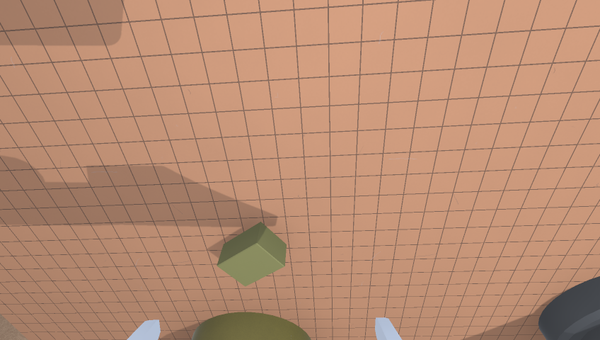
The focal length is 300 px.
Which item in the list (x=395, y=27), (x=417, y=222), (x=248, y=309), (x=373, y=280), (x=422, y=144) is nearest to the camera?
(x=395, y=27)

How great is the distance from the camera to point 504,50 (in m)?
0.116

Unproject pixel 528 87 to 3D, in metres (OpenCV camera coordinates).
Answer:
(0.095, -0.034, 0.124)

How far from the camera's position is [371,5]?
109 millimetres

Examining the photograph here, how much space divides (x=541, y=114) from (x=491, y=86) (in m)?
0.028

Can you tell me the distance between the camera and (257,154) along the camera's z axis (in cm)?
14.4

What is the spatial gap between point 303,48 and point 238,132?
1.87 inches

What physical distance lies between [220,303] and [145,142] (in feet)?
0.428

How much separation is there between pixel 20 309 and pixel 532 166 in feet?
1.139

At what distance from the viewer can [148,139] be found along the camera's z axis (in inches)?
5.56

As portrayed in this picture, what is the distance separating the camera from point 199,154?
145 millimetres

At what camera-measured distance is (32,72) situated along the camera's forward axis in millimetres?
125

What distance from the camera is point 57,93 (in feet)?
0.426

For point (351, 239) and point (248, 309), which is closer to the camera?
point (351, 239)

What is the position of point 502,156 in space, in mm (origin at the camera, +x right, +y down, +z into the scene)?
(97, -6, 142)

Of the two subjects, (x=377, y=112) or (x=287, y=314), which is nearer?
(x=377, y=112)

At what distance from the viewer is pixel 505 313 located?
0.690ft
